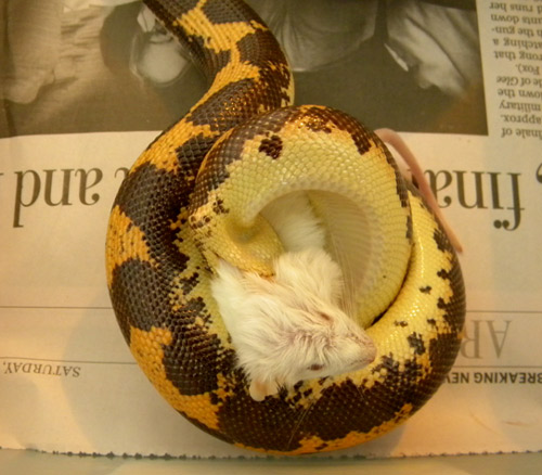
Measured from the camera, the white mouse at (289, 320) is 0.211 m away.
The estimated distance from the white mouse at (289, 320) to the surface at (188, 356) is 0.037 m.
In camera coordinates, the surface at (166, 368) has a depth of 0.233 m.
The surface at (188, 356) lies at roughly 0.231 m from the camera.
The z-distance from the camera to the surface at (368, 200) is 0.227 m.
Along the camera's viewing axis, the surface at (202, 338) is 0.231 m out.
